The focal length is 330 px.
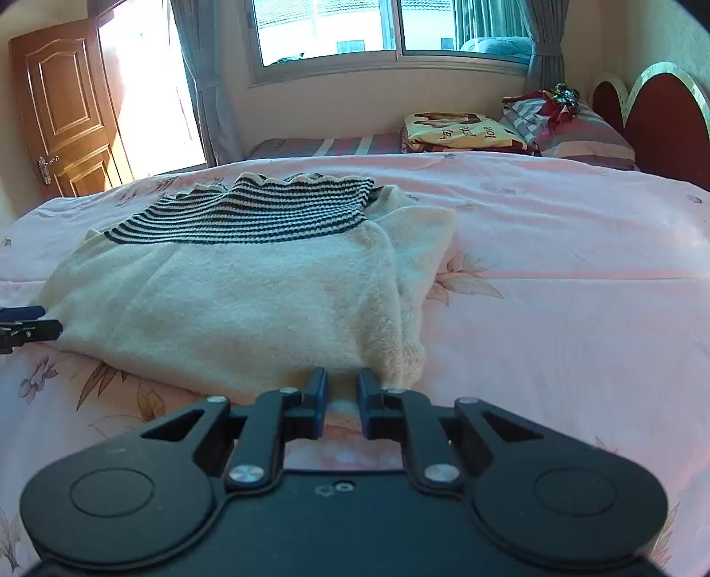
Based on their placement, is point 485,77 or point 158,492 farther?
point 485,77

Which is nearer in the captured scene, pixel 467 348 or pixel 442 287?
pixel 467 348

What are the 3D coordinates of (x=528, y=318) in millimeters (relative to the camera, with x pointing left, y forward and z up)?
(-115, 188, -10)

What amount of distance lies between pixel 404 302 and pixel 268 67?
2.069 metres

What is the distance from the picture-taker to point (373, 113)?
166.7 centimetres

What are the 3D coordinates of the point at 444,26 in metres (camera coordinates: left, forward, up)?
(-0.631, 1.527, 1.803)

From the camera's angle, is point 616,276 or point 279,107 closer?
point 616,276

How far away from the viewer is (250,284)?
0.213 meters

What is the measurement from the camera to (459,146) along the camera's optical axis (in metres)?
1.127

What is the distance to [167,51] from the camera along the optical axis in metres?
1.923

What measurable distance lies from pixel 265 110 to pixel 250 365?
202.3 centimetres

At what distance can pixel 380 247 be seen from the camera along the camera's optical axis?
23.1cm

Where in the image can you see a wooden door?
[62, 111]

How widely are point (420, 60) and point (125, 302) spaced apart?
1937 millimetres

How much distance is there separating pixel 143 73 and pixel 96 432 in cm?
318.0

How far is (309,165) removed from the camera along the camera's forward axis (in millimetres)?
426

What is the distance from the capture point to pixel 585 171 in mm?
375

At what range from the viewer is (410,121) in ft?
4.774
